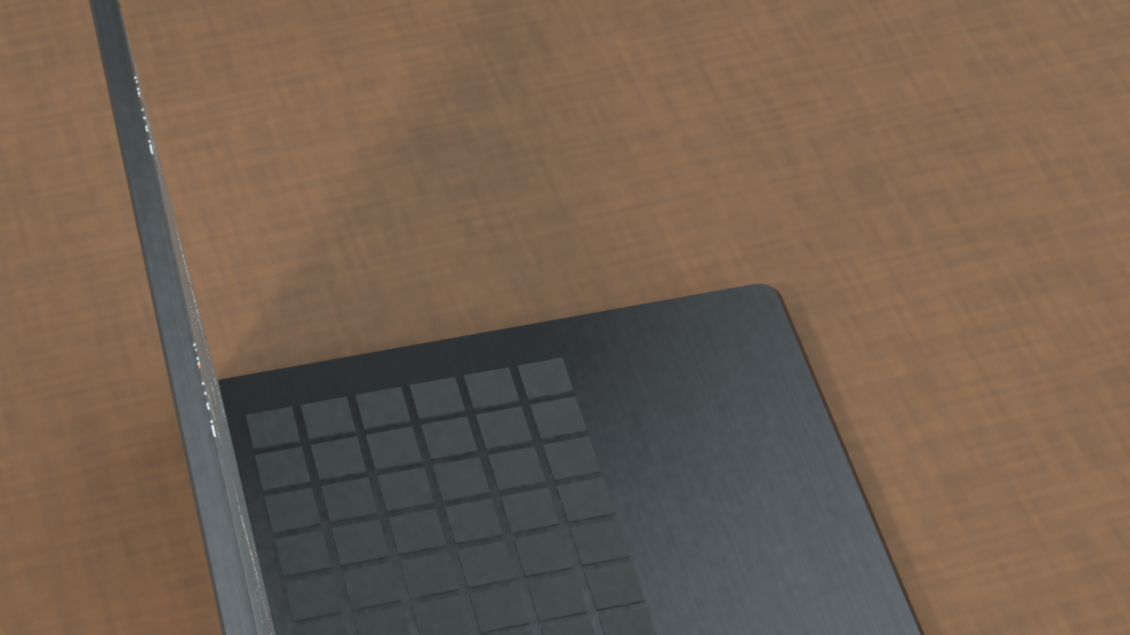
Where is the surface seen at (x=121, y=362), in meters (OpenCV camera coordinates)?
(-0.156, 0.016, 1.042)

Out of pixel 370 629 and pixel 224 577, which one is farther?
pixel 370 629

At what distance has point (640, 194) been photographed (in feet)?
3.613

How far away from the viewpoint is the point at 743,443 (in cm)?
99.8

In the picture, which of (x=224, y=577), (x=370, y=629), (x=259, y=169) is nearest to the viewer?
(x=224, y=577)

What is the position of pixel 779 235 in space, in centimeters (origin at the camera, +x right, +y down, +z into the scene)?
(7.9, -3.0, 108.6)

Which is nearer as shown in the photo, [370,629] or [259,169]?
[370,629]

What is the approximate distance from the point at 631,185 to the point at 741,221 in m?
0.045

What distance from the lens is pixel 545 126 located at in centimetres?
112.8

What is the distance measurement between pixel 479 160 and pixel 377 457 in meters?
0.165

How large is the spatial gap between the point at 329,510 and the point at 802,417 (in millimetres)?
164

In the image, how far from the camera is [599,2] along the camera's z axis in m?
1.180

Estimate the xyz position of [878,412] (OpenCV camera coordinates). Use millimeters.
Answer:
(109, 33, 1024)

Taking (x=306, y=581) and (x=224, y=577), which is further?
(x=306, y=581)

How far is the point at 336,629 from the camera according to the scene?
0.941 m

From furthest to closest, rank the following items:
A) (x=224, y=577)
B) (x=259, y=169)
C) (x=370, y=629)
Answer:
(x=259, y=169)
(x=370, y=629)
(x=224, y=577)

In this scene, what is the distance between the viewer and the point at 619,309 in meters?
1.042

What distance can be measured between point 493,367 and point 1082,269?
221 mm

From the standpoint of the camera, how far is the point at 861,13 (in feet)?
3.853

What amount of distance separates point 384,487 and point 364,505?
0.41 inches

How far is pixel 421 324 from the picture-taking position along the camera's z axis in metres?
1.054

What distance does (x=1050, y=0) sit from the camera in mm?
1180

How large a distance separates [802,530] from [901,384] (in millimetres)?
87
